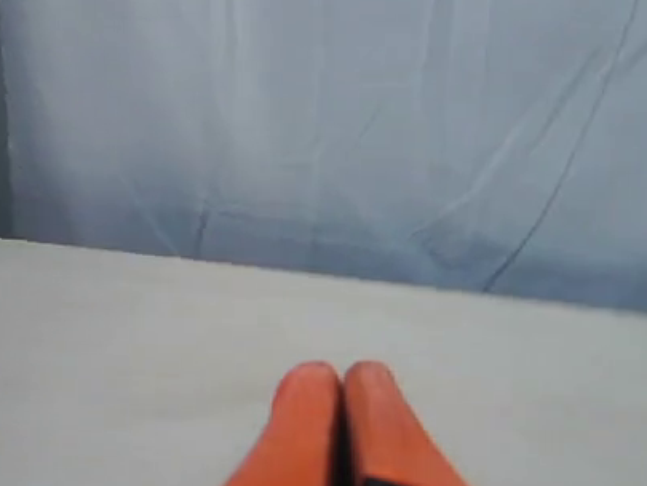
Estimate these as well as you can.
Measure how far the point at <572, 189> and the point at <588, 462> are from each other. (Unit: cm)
30.1 centimetres
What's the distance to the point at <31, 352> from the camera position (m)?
0.533 metres
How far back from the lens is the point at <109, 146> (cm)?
73.9 centimetres
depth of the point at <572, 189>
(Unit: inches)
28.8 inches
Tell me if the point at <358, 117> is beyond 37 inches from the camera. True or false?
false
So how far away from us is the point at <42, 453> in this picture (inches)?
17.4 inches
